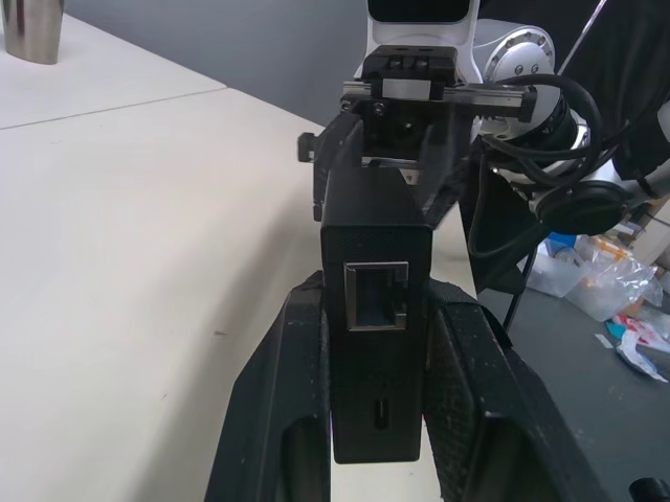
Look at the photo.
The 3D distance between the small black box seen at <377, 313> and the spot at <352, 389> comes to 1.7 centimetres.
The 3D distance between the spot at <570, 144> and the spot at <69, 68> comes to 50.4 centimetres.
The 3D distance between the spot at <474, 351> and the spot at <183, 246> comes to 22.4 centimetres.
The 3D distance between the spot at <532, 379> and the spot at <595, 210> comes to 31.8 centimetres.
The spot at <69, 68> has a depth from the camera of 44.4 centimetres.
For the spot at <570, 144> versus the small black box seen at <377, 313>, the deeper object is the spot at <570, 144>.
